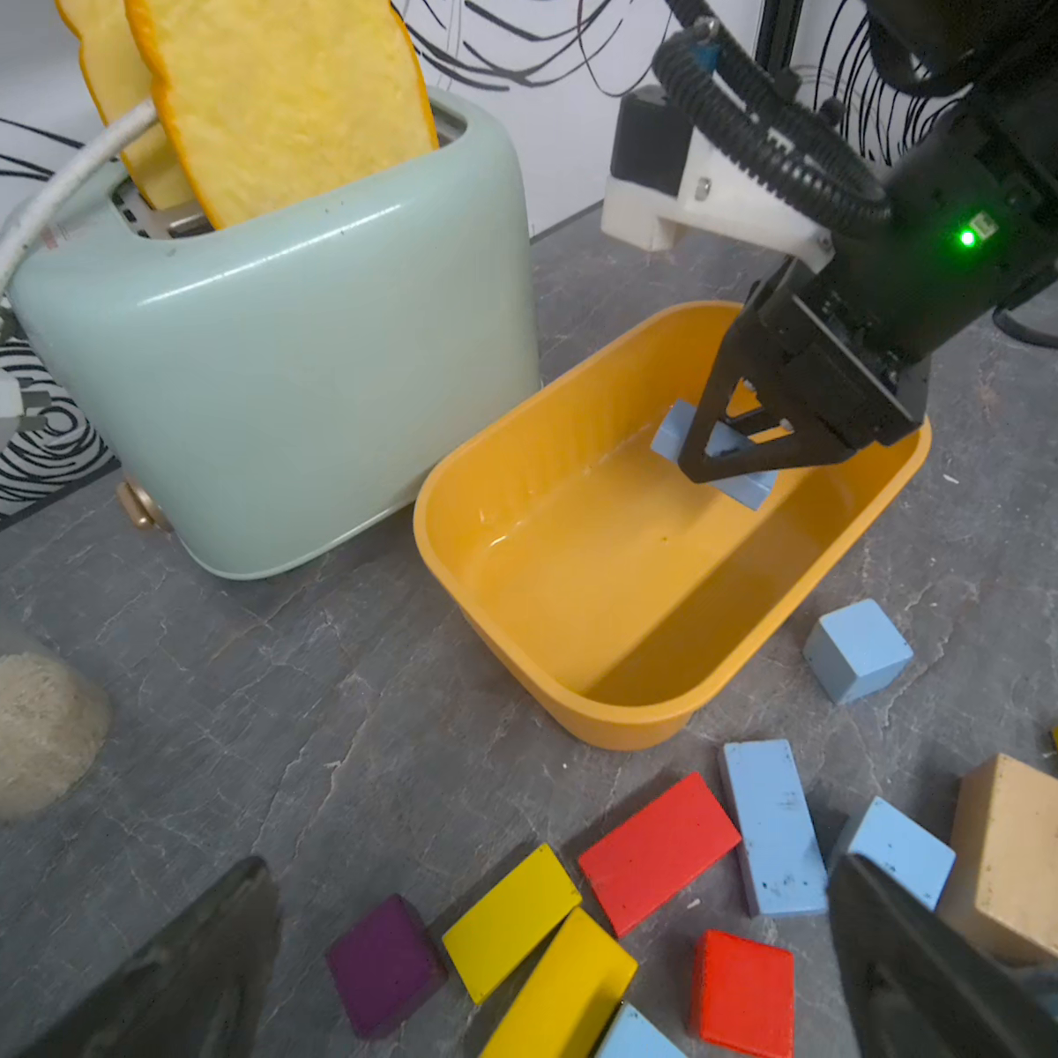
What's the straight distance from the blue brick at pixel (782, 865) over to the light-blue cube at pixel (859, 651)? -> about 9.1 centimeters
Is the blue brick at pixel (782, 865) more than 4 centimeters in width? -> no
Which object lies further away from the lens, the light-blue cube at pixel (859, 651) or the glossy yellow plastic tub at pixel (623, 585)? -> the glossy yellow plastic tub
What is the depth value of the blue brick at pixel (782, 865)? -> about 22.7 centimeters
